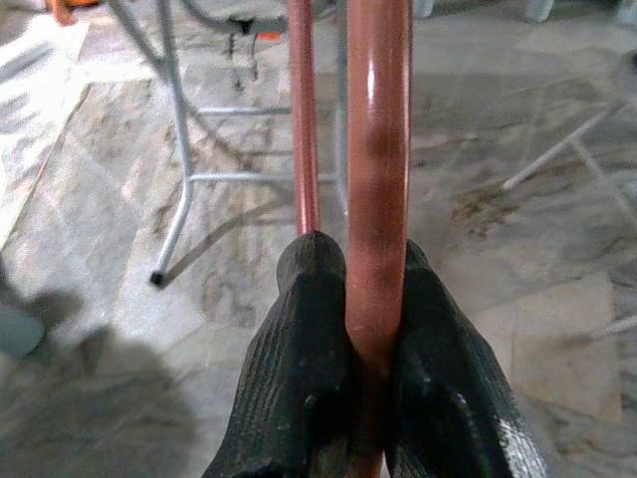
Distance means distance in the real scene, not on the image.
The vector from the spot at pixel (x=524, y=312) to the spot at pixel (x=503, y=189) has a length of 0.346 m.
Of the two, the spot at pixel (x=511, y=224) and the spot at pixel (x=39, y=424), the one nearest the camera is the spot at pixel (x=39, y=424).
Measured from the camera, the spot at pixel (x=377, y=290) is 0.060 m away.
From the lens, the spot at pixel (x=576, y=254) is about 0.974 m away.
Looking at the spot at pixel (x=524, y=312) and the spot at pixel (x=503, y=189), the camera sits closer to the spot at pixel (x=524, y=312).
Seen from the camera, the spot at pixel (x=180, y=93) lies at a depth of 0.802 m.
